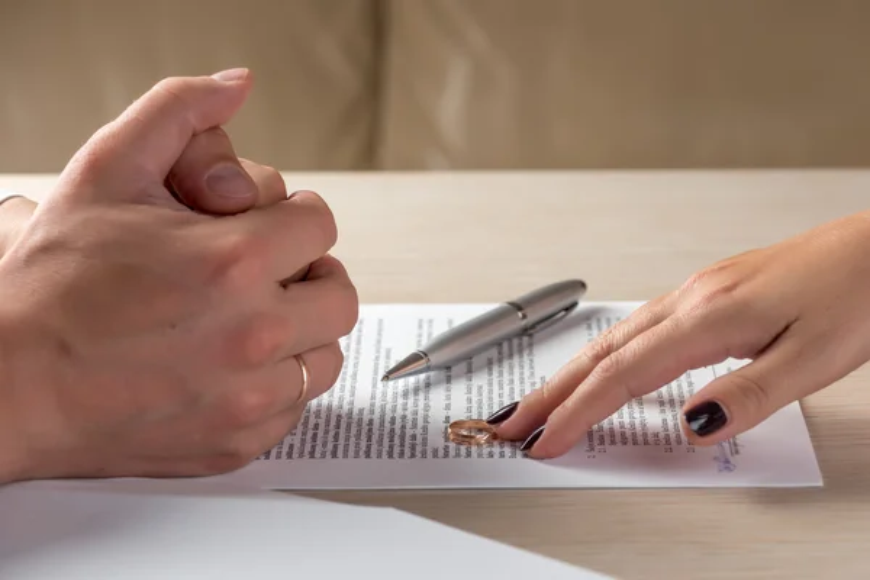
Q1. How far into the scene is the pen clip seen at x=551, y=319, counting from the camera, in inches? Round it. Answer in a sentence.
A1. The camera sees the pen clip seen at x=551, y=319 at a depth of 35 inches.

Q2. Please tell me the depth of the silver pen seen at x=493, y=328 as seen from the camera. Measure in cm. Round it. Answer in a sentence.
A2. The z-distance from the camera to the silver pen seen at x=493, y=328 is 87 centimeters.

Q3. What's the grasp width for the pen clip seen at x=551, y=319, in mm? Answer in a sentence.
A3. A gripper closing on the pen clip seen at x=551, y=319 needs an opening of about 5 millimeters.

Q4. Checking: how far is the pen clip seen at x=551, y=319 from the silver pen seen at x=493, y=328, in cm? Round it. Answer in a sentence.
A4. The distance separating the pen clip seen at x=551, y=319 and the silver pen seen at x=493, y=328 is roughly 4 centimeters.

